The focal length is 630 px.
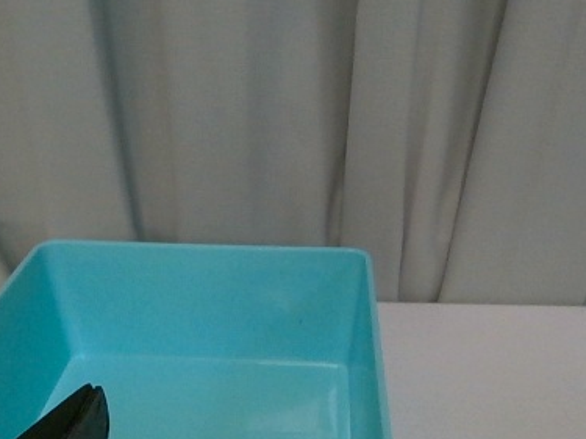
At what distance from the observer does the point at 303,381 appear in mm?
467

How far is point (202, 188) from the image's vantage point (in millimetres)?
504

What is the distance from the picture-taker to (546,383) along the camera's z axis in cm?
47.9

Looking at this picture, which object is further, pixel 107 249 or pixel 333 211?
pixel 333 211

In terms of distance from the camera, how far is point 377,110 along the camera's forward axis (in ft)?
1.512

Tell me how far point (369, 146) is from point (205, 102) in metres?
0.127

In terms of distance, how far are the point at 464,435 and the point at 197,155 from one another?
0.286 meters

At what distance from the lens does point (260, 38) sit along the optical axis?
44.4 cm

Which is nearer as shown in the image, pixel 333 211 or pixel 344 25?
pixel 344 25

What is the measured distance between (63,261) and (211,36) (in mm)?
194

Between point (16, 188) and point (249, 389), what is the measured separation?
26.2 cm

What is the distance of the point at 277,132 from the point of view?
19.04 inches

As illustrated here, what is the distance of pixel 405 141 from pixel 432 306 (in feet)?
0.563

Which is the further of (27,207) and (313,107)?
(27,207)

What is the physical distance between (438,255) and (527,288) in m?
0.090

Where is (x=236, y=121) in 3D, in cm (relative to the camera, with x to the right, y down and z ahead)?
(-4.2, -7.3, 47.2)

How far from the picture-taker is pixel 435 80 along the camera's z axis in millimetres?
462

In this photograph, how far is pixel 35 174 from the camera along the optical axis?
0.518 meters

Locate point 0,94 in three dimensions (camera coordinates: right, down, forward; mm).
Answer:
(-225, -96, 485)

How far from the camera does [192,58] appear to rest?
1.469 ft

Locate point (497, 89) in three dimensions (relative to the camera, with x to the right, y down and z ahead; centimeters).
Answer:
(14.8, -9.3, 45.6)
